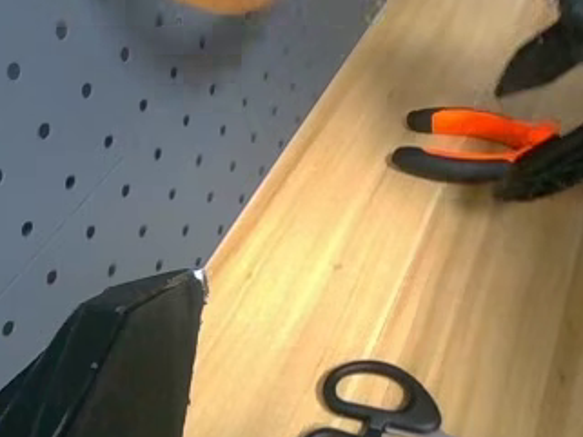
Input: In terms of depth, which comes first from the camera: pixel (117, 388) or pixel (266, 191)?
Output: Pixel (117, 388)
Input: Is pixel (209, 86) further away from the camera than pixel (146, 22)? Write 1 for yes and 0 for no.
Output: 1
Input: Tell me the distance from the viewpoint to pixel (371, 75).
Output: 18.4 in
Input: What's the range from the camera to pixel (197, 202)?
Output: 14.0 in
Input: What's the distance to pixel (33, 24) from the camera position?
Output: 9.4 in
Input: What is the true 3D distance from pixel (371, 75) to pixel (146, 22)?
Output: 8.3 in
